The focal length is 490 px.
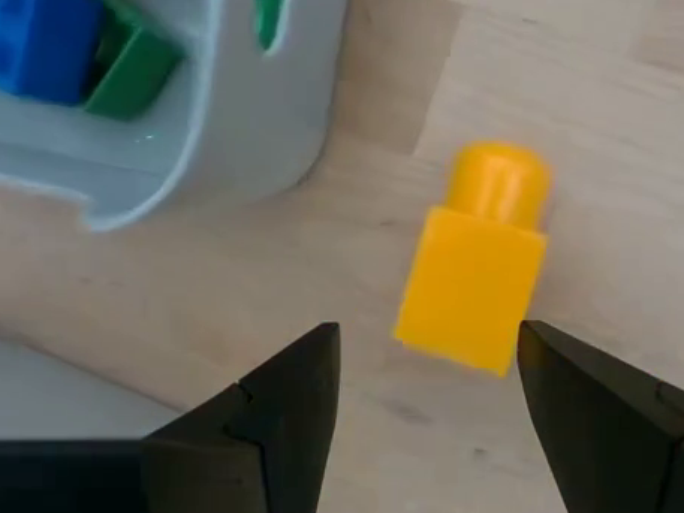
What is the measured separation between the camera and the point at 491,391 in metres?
0.16

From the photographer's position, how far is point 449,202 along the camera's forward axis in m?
0.13

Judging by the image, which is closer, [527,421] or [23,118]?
[527,421]

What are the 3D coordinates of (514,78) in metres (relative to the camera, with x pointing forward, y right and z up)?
(0.144, 0.053, 0.055)

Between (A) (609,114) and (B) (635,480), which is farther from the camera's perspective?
(A) (609,114)

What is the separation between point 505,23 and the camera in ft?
0.47

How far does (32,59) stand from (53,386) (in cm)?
11.1

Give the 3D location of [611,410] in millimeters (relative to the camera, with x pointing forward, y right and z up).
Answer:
(66, 39, -22)

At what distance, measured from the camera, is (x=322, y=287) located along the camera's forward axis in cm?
16.9

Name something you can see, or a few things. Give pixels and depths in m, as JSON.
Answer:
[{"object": "yellow brick", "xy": [476, 265], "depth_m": 0.123}]

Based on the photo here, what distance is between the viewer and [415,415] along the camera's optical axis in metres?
0.16

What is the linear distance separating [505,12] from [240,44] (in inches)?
3.70

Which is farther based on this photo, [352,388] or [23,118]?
[23,118]

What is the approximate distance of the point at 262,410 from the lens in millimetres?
66

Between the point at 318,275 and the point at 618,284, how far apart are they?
97 millimetres

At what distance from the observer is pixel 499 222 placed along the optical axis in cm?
12.3

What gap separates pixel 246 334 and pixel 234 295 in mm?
15

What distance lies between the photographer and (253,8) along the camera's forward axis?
9.0cm
